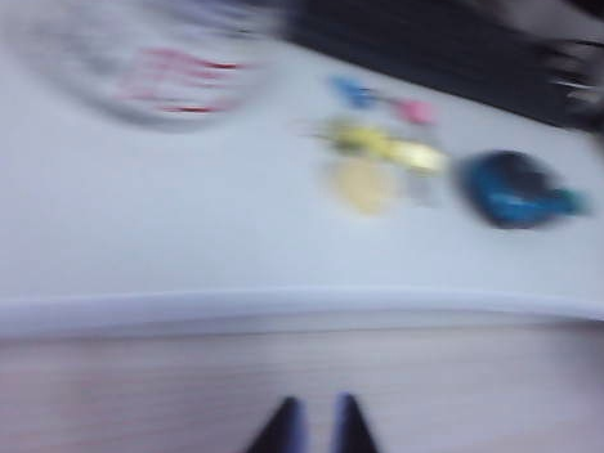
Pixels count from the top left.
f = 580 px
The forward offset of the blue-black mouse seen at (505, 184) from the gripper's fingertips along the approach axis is 10 inches.
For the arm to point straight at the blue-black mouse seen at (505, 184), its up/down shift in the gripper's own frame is 4 inches down.
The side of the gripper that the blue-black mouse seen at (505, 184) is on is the right.
